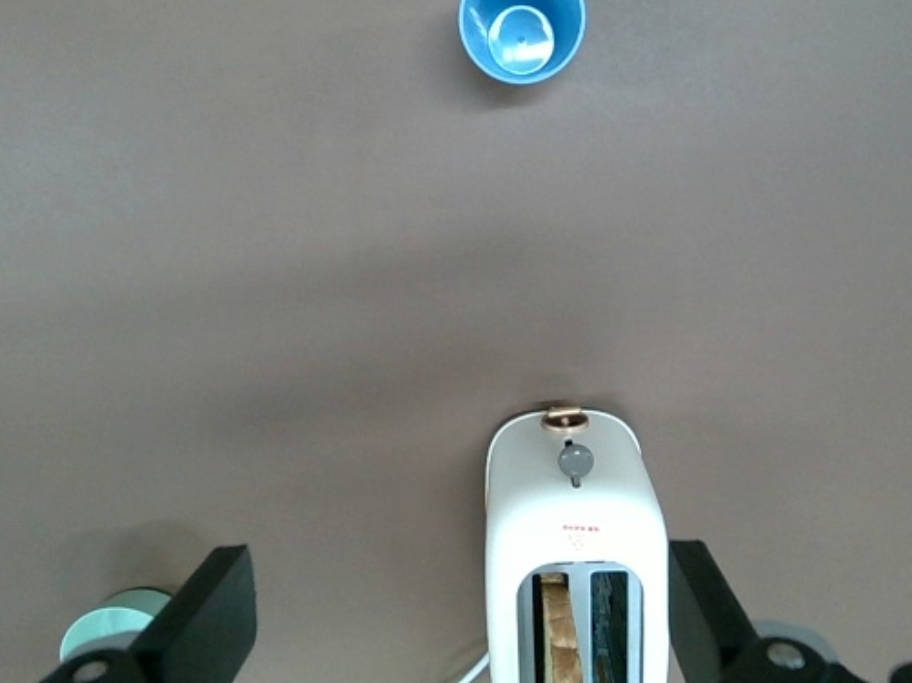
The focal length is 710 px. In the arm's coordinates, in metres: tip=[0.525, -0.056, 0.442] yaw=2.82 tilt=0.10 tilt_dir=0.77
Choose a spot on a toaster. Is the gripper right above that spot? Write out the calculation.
Toaster: at (573, 578)
Where the gripper would land: (513, 262)
Error right in the image ≈ 0.045 m
Error up in the image ≈ -0.224 m
Image right, in the arm's axes = (cos(yaw), sin(yaw)) = (cos(2.82), sin(2.82)) = (-0.949, 0.316)
Image up, in the arm's axes = (-sin(yaw), cos(yaw)) = (-0.316, -0.949)
Move = error right × image right + error up × image up = 0.045 × (-0.949, 0.316) + (-0.224) × (-0.316, -0.949) = (0.028, 0.227) m
Target = tip + move = (0.525, -0.056) + (0.028, 0.227) = (0.553, 0.171) m
Distance to move = √(0.028² + 0.227²) = 0.229 m
Lined up (within 0.02 m)? 0.229 ≥ 0.02, so no
